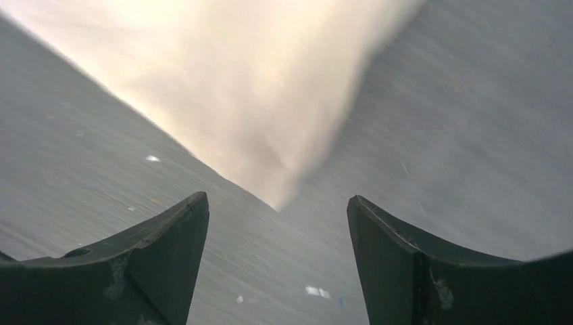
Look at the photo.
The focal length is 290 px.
(1) Seen from the camera, which is farther off, the surface at (136, 293) or the surface at (261, 74)?
A. the surface at (136, 293)
B. the surface at (261, 74)
Solution: B.
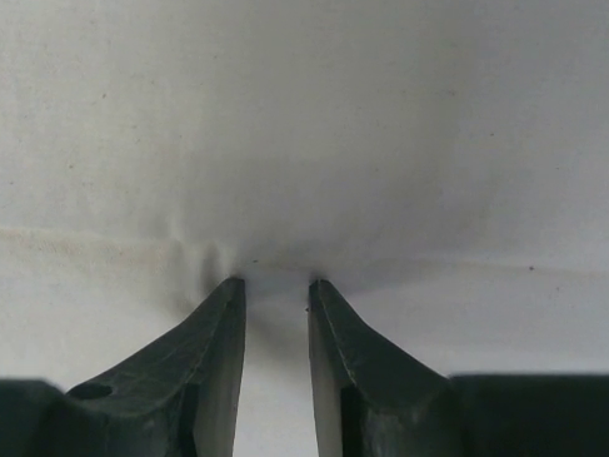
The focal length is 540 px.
(2) Seen from the camera, which is farther off, the surface at (203, 25) or the surface at (91, 273)?
A. the surface at (91, 273)
B. the surface at (203, 25)
Solution: A.
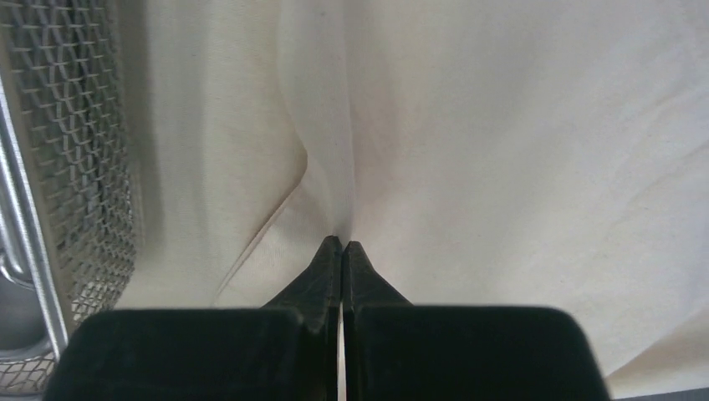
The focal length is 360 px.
(3) Seen from the camera, which is farther off, the surface at (293, 261) or the surface at (573, 103)?
A. the surface at (573, 103)
B. the surface at (293, 261)
Solution: B.
